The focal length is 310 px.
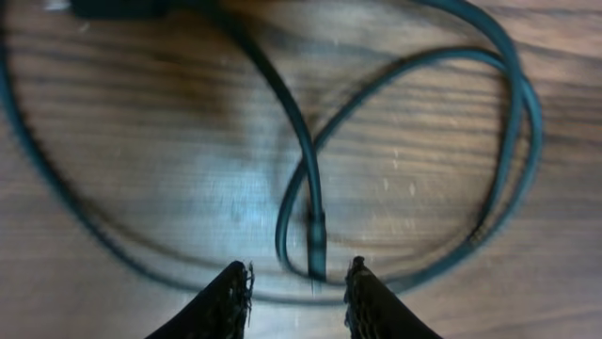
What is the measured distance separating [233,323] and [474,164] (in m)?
0.11

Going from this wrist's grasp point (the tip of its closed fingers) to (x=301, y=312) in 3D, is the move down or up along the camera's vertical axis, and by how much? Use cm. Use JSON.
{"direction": "down", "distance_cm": 4.4}

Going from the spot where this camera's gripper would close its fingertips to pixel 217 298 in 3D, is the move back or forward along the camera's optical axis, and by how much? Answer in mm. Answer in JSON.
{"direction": "back", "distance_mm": 25}

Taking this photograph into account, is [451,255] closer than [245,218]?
No

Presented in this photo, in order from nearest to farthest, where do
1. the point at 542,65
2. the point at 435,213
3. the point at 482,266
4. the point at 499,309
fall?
the point at 542,65, the point at 435,213, the point at 482,266, the point at 499,309

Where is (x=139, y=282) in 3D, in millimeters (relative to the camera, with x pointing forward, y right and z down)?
(139, -74, 52)

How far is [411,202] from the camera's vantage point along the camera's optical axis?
134mm

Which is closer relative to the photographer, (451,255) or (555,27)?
(555,27)

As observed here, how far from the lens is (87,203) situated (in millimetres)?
113

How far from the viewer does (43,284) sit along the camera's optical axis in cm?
13.2

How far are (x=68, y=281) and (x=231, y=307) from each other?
9.9cm

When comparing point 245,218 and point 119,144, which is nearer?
point 119,144

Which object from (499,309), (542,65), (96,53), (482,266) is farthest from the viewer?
(499,309)

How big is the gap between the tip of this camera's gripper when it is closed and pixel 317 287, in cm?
6.8

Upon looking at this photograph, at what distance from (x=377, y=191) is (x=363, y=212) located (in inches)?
0.46

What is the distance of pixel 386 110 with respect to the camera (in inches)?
4.27

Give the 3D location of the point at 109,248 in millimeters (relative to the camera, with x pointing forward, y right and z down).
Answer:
(126, -80, 32)

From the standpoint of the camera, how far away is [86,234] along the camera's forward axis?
0.12 m

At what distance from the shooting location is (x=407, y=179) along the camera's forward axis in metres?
0.13

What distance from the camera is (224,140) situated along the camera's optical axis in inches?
4.20

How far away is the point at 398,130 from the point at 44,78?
11.4cm

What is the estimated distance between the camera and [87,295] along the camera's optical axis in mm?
139

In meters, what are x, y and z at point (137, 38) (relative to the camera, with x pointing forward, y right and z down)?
(0.086, -0.047, -0.037)

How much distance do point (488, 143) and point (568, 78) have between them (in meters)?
0.03

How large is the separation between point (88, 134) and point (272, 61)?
64 millimetres

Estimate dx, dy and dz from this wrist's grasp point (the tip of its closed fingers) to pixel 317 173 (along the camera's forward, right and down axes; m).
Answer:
(0.021, 0.007, -0.032)

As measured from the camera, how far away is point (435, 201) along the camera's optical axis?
135 millimetres
